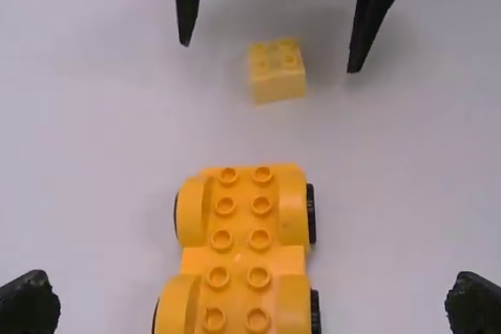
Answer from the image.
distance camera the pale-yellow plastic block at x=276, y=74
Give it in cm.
23.3 centimetres
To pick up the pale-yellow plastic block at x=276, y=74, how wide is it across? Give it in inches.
1.2 inches
